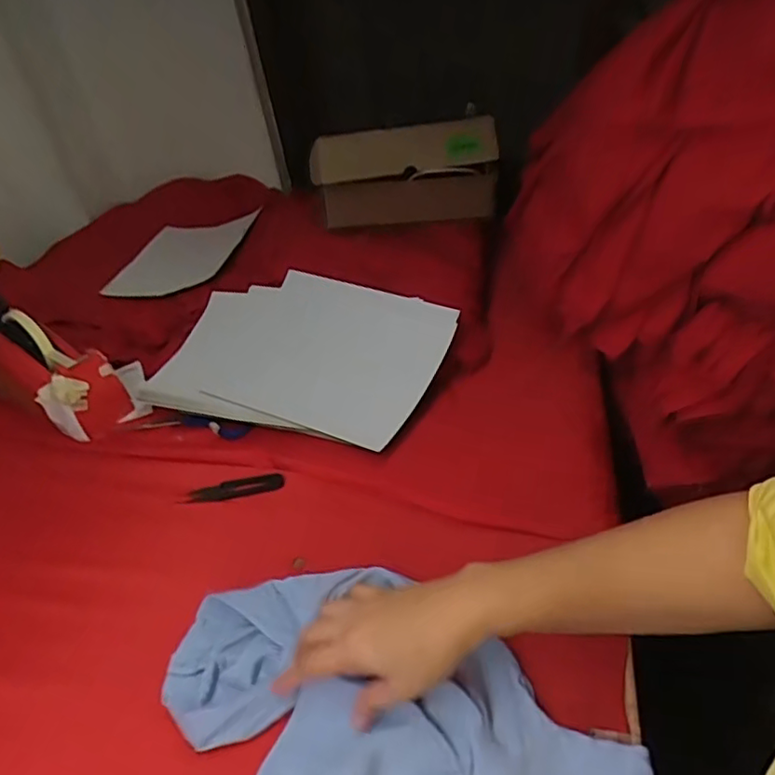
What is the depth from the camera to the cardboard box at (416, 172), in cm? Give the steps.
Opposite edges: (309, 173), (498, 159)
True size across the view ≈ 28.5 cm
Size in pixels = √((498 - 309)² + (173 - 159)²) = 190 px
Focal length ≈ 620 px
Distance = focal length · true size / size in pixels = 620 · 28.5 / 190 = 93.0 cm
